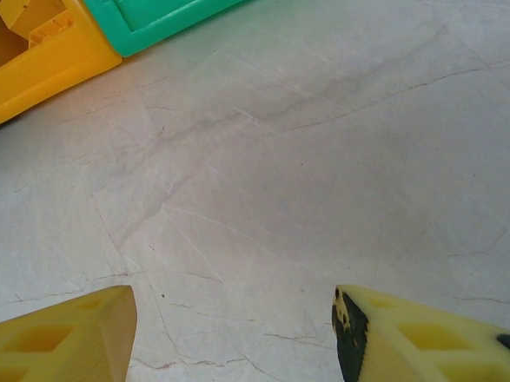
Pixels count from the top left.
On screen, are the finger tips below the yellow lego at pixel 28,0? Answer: yes
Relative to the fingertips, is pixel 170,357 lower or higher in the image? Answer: lower
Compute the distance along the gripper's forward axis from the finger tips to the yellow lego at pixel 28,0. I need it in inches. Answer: ~7.7 inches
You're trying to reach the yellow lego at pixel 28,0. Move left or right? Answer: left
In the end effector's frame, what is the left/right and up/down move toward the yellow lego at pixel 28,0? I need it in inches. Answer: 5.6 inches to the left / 3.1 inches up
